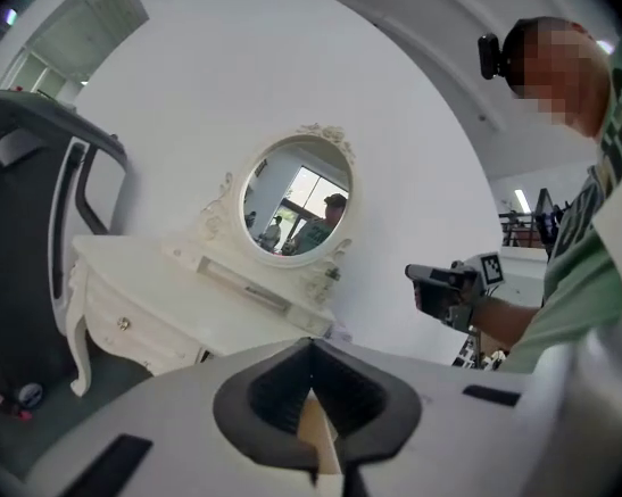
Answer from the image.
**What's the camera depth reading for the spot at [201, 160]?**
The z-distance from the camera to the spot at [201, 160] is 65.8 cm.

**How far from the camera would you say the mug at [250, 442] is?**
I can't tell, because I don't see any mug.

